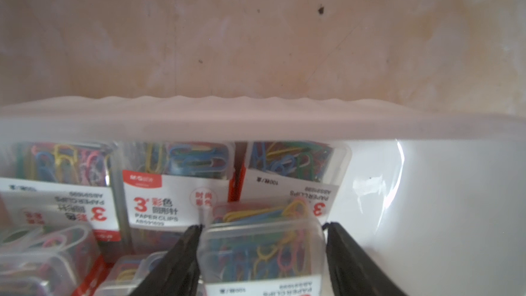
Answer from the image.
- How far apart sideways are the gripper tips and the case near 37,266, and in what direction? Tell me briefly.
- It's 9.1 centimeters left.
